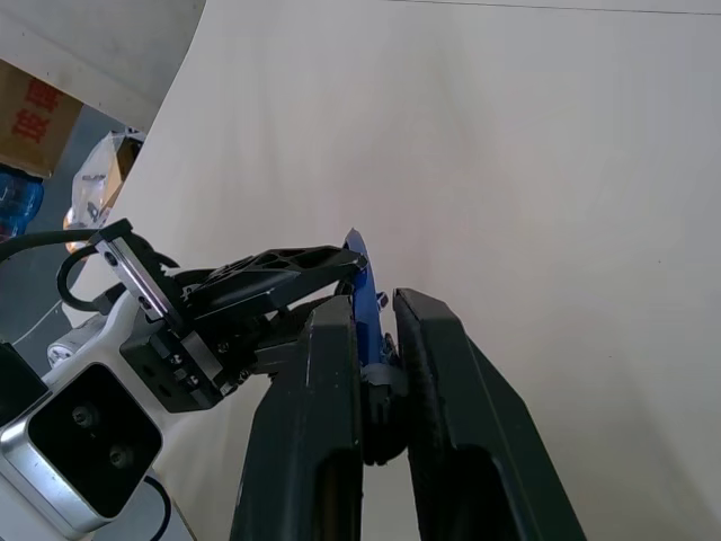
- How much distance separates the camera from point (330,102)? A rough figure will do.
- 13 inches
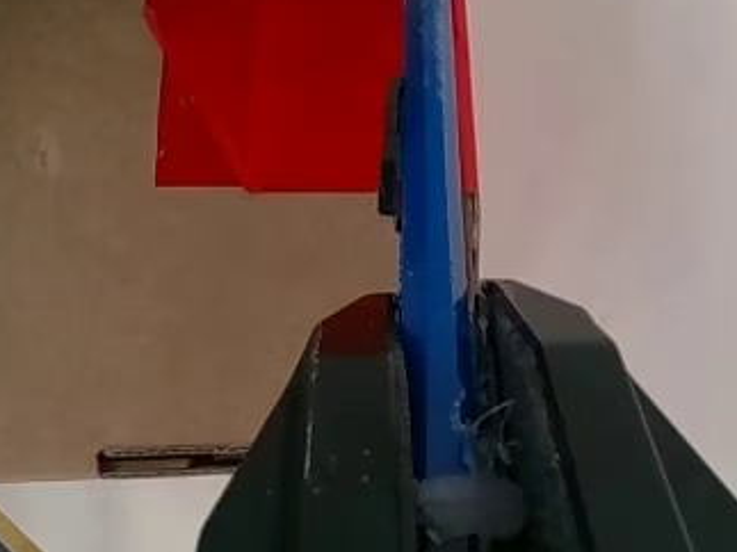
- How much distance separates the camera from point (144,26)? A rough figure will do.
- 6 inches
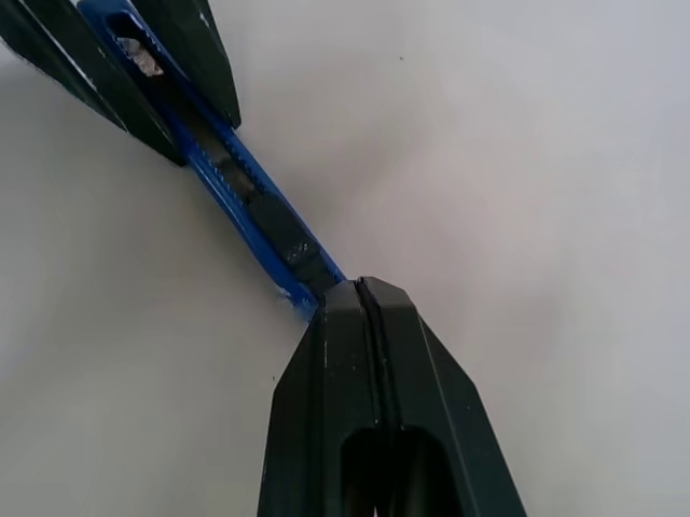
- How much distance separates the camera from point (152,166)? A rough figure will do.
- 5 inches
